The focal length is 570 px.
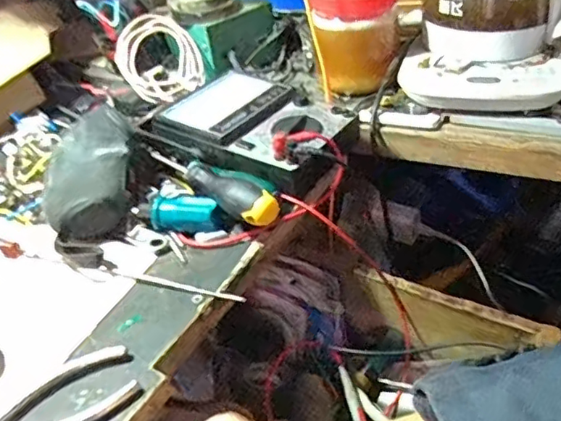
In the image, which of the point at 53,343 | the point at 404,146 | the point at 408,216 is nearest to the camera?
the point at 53,343

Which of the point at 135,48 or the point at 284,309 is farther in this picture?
the point at 135,48

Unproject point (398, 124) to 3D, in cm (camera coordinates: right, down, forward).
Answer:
(11.7, -8.5, 55.1)

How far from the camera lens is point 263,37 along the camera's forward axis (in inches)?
26.82

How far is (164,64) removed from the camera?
703 mm

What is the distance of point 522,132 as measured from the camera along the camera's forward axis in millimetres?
491

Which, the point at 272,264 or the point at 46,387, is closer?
the point at 46,387

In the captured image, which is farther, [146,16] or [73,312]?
[146,16]

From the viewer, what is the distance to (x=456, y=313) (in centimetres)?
48.4

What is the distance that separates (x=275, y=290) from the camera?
562mm

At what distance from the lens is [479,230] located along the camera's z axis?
772 mm

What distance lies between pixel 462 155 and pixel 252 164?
0.644 feet

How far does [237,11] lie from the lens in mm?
689

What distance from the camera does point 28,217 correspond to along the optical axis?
1.725 feet

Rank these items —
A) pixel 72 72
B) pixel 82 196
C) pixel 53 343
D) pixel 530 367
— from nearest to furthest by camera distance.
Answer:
pixel 530 367 < pixel 53 343 < pixel 82 196 < pixel 72 72

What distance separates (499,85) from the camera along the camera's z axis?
1.666 feet

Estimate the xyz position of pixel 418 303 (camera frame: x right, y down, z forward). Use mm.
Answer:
(124, 83, 502)

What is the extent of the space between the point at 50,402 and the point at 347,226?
0.361 metres

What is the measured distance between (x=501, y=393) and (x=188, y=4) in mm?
523

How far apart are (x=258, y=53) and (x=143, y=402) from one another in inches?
16.97

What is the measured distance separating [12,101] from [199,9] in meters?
0.214

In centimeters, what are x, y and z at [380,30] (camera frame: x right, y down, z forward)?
(10.3, -18.7, 57.1)

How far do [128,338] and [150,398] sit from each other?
0.168 feet
